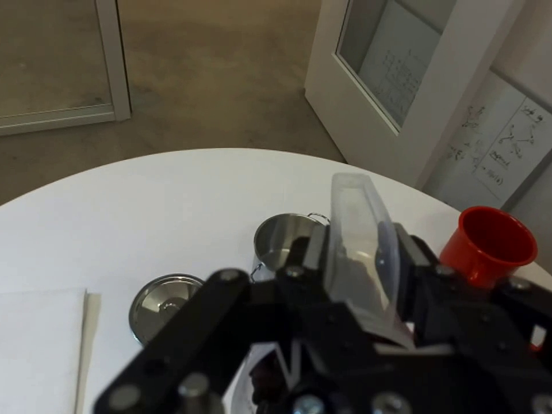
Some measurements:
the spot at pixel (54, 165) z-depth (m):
1.423
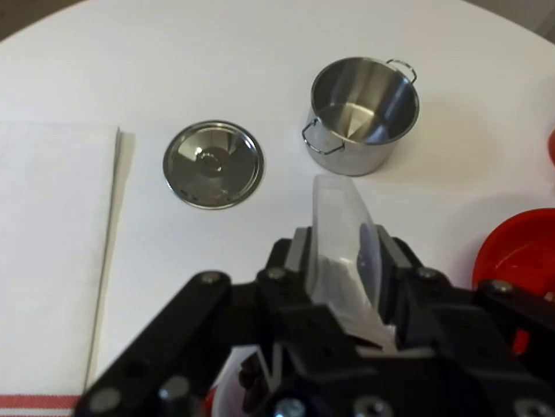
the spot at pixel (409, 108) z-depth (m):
0.381
